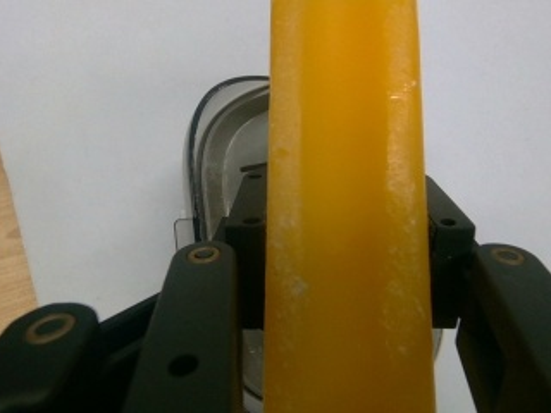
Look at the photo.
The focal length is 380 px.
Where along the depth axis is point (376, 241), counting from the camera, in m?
About 0.069 meters.

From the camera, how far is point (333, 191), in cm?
Roughly 7.1 centimeters.

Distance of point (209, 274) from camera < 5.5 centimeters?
No.

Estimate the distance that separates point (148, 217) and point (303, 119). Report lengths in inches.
~5.1 inches

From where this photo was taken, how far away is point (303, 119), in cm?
7.3 centimeters or so.

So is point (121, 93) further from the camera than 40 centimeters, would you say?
No.

